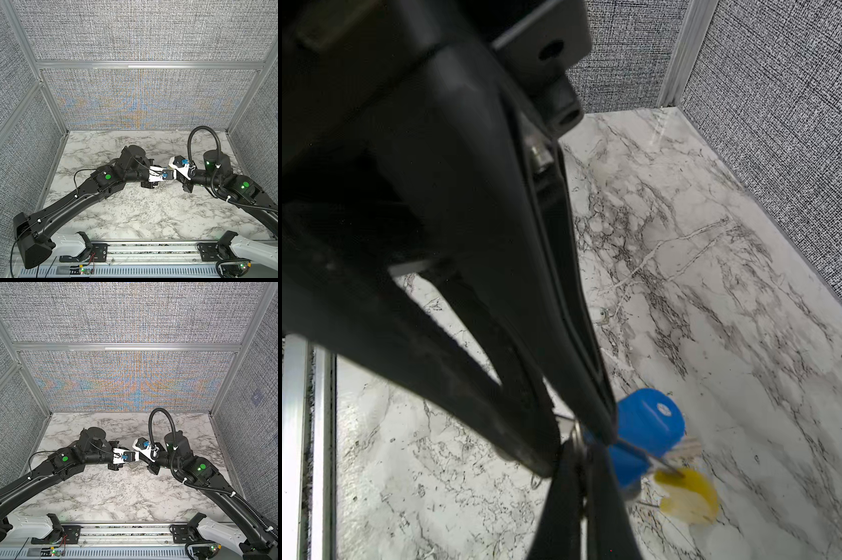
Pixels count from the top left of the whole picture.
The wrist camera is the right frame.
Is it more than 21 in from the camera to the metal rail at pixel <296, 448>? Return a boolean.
False
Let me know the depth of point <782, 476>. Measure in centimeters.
37.7 cm.
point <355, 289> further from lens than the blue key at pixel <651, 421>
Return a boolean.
False
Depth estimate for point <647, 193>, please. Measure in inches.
23.8 in.
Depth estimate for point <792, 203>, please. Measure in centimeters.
59.8 cm.
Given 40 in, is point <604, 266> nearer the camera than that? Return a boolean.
True
